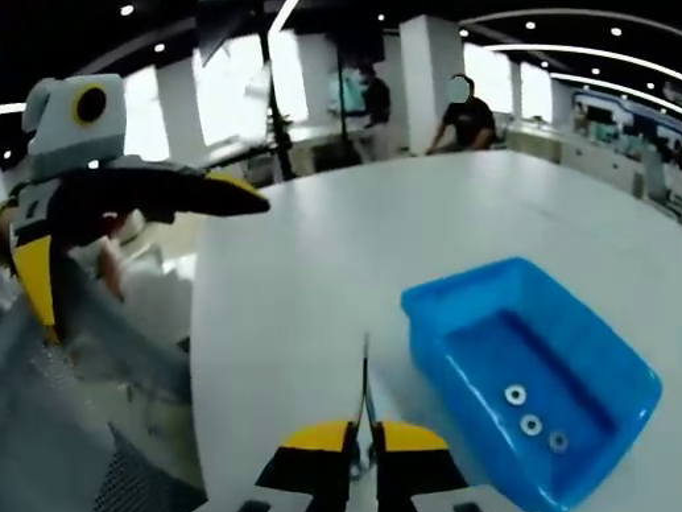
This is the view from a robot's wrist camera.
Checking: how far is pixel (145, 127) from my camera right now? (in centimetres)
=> 302.2 centimetres
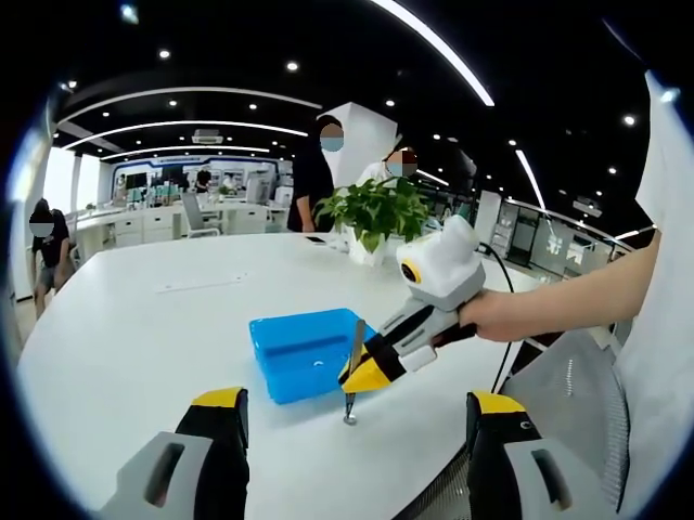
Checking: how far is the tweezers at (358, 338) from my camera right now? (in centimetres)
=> 22.2 centimetres
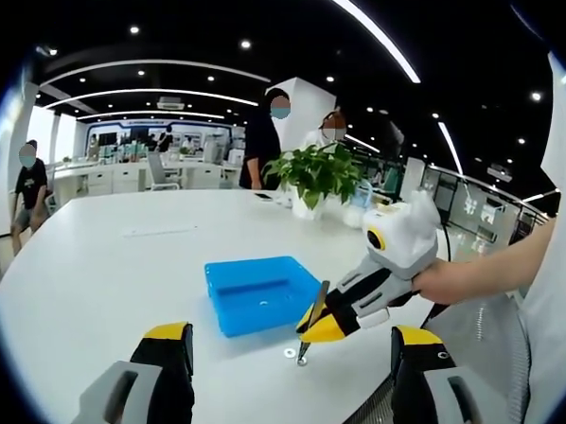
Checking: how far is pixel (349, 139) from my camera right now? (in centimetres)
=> 463.6 centimetres
